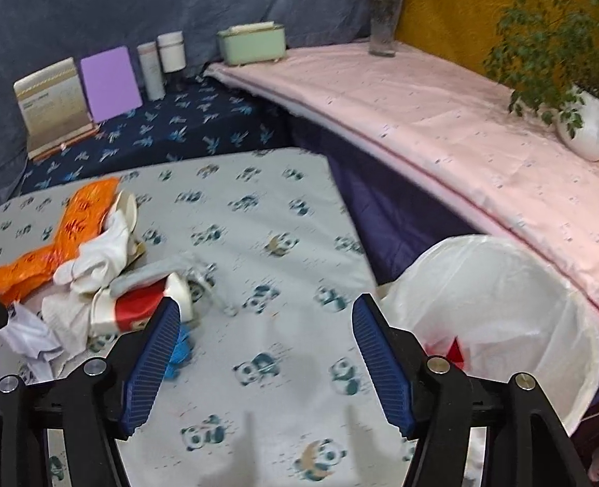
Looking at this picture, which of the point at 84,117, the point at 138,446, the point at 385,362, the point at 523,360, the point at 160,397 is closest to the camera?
the point at 385,362

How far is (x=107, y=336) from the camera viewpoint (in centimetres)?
26.4

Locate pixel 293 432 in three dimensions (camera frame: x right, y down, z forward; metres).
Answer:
(-0.001, 0.141, 0.210)

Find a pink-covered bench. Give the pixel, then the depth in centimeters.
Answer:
(472, 132), 49.9 centimeters

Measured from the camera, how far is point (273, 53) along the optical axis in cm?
83.3

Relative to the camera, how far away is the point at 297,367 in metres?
0.250

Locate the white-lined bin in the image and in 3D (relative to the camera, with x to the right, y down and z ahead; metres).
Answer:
(514, 304), at (0.279, 0.083, 0.344)

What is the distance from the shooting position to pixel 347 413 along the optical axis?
0.219 m

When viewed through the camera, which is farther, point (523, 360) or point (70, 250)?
point (523, 360)

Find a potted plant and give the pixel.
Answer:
[586,122]

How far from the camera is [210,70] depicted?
0.906 meters

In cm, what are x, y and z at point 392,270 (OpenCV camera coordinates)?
(23.7, 7.1, 79.1)

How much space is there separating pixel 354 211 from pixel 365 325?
29.00 inches

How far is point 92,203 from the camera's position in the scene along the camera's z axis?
33.2cm

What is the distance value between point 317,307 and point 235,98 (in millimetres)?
728

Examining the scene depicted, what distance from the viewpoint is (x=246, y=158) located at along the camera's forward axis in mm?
498

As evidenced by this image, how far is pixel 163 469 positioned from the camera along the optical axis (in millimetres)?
182

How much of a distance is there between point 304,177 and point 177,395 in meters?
0.332

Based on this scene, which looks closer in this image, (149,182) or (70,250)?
(70,250)

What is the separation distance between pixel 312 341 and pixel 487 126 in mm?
536
